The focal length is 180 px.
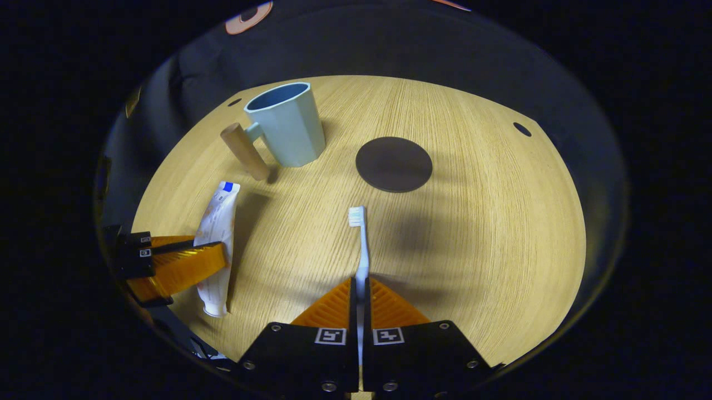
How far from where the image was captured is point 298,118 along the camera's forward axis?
0.14 metres

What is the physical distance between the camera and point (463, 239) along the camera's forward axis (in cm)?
14.5

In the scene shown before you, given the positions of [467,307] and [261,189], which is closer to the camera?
[467,307]

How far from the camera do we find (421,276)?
0.437ft

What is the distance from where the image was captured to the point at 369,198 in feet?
0.56

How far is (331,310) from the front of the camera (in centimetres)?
9.1

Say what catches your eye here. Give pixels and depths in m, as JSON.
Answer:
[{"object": "desktop", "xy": [478, 234], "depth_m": 0.145}, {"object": "toothbrush", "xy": [364, 256], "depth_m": 0.142}]

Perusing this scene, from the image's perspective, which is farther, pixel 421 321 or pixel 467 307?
pixel 467 307

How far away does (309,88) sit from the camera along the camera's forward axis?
5.26 inches

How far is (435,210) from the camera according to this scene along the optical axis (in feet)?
0.53

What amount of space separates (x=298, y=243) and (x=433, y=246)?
12.1cm

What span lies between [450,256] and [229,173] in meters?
0.29

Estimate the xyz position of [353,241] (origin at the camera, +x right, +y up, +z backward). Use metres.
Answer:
(-0.004, -0.035, -0.152)

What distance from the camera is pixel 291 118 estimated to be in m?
0.14

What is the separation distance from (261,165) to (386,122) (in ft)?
0.59

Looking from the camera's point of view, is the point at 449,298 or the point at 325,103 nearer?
the point at 449,298

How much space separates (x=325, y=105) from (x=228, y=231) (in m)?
0.27

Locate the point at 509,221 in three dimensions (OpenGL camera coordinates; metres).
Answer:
(0.172, -0.020, -0.147)
